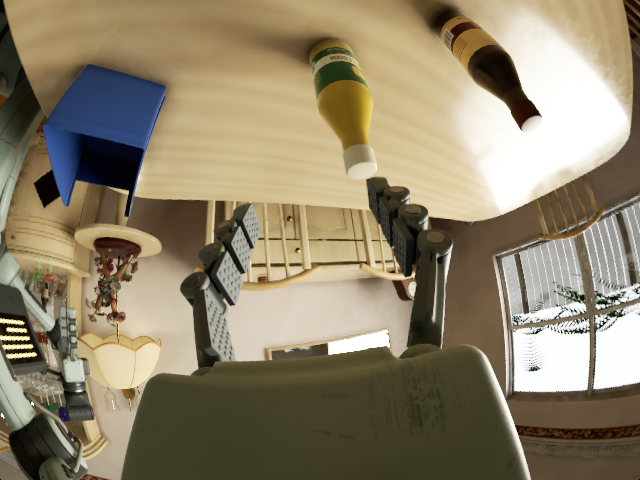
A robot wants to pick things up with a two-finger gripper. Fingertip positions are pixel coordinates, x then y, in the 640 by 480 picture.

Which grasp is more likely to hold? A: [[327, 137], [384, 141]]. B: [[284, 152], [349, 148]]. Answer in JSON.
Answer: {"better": "A", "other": "finger_hits_object"}

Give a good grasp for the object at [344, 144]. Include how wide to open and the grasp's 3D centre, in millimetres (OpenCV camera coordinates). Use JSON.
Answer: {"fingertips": [[322, 142], [386, 140]], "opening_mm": 61, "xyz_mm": [33, -91, 206]}

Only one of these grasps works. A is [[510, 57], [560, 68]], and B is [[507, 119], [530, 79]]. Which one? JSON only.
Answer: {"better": "B", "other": "misses"}

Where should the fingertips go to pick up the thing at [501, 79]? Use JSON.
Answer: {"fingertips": [[502, 115], [522, 82]]}

